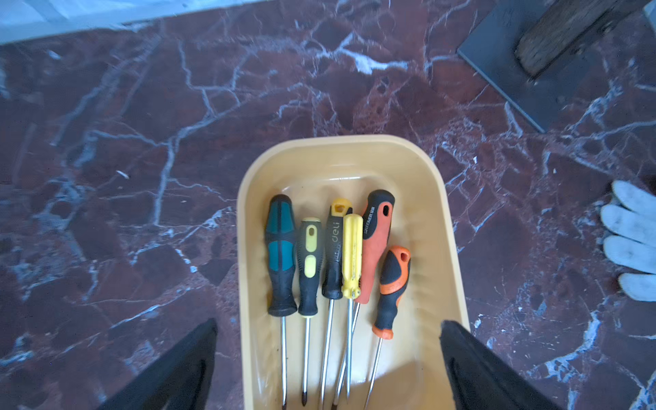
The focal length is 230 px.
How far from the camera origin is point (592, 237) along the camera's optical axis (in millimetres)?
269

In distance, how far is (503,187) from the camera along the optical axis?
0.877 ft

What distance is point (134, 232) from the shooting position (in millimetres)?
220

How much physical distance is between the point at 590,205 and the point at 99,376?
1.764 feet

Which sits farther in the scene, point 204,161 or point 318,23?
point 318,23

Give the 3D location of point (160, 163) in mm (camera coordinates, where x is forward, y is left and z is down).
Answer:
(232, 168, -37)

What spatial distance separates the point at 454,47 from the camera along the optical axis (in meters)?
0.290

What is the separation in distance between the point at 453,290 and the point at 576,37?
0.929ft

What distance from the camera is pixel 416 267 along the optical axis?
0.228 meters

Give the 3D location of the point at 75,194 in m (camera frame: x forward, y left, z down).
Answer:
(0.220, 0.240, -0.008)

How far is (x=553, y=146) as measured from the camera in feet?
0.928

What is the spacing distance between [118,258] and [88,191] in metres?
0.068

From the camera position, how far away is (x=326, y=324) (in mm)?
222

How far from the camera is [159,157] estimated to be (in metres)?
0.233

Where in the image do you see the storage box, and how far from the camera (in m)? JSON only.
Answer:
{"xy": [440, 248], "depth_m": 0.191}

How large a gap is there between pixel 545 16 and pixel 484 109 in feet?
0.351

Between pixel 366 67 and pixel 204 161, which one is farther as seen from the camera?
pixel 366 67

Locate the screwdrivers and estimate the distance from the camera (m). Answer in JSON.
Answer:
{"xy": [333, 270], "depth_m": 0.213}
